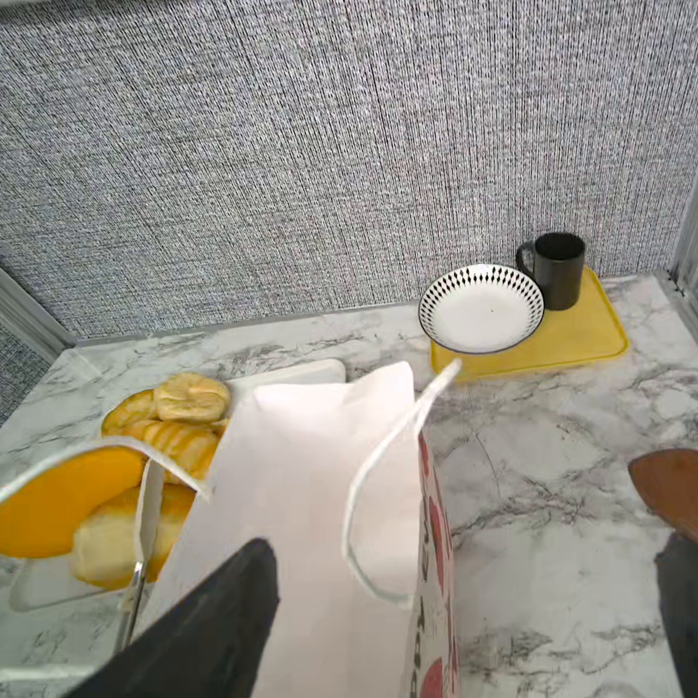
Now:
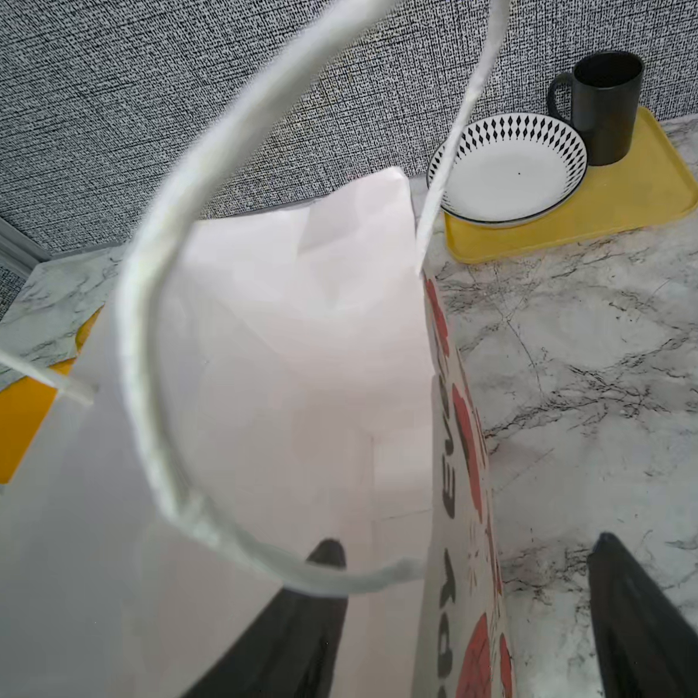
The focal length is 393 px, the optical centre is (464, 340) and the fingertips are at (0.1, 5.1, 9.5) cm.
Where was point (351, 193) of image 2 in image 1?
[377, 376]
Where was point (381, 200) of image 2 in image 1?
[396, 383]
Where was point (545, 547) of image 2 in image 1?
[495, 634]
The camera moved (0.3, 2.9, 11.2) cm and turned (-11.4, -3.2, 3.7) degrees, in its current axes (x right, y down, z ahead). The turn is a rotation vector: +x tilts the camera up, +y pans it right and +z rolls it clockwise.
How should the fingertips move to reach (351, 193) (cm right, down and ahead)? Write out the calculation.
In image 1: (377, 376)
Lens distortion: small, but non-square pixels can throw off triangulation
Depth by eye ≈ 15.8 cm
Right of the camera ≈ -4.5 cm
Down from the camera ≈ -5.5 cm
Offset = (right, down, depth) - fingertips = (-4.5, -5.5, 15.8) - (0.1, 5.1, 9.5) = (-4.6, -10.6, 6.3) cm
Would closing now pinch that exact spot? no
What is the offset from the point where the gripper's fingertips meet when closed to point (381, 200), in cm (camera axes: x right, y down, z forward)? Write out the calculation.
In image 1: (396, 383)
Lens distortion: small, but non-square pixels can throw off triangulation
Depth by eye ≈ 15.9 cm
Right of the camera ≈ -3.4 cm
Down from the camera ≈ -5.3 cm
Offset = (right, down, depth) - fingertips = (-3.4, -5.3, 15.9) - (0.1, 5.1, 9.5) = (-3.5, -10.4, 6.4) cm
Would closing now pinch that exact spot? no
